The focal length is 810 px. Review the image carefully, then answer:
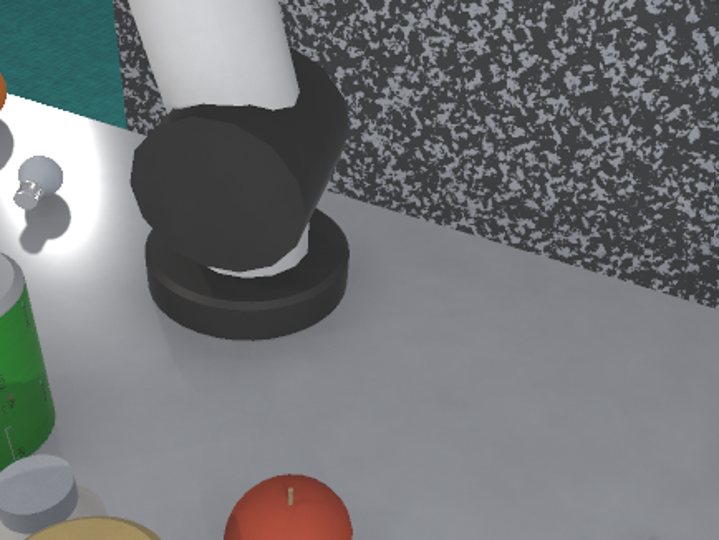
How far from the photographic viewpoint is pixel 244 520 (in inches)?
15.46

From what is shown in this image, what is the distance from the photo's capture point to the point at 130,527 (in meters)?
0.307

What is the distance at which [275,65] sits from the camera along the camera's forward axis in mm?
499

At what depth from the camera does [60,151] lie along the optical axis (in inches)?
29.20

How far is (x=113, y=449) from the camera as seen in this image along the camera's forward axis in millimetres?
487

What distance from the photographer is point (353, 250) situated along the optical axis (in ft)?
2.165

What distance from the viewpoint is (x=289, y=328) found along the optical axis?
566 mm

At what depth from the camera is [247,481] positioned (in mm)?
474
